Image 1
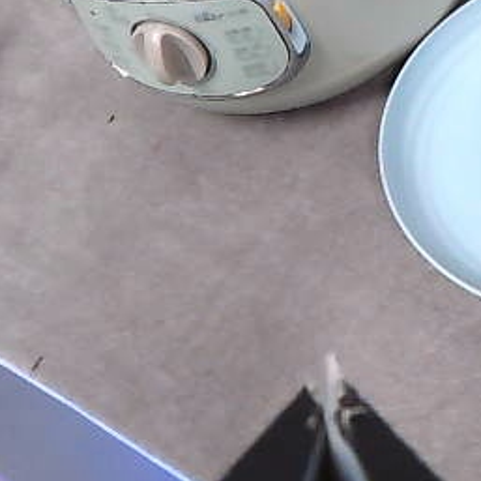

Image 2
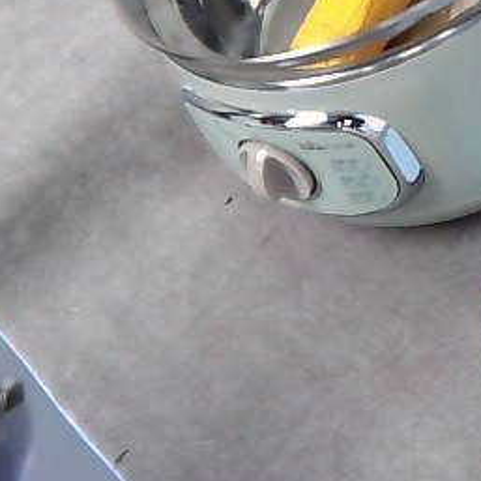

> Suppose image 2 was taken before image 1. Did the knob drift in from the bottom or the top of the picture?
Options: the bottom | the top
the bottom
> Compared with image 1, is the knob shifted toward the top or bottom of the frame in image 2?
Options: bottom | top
bottom
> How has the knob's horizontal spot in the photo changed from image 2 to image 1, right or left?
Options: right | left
left
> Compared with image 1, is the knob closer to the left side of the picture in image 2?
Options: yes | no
no
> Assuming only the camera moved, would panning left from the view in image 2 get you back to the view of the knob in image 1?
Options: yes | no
no
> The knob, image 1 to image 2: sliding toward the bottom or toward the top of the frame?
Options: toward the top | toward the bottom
toward the bottom
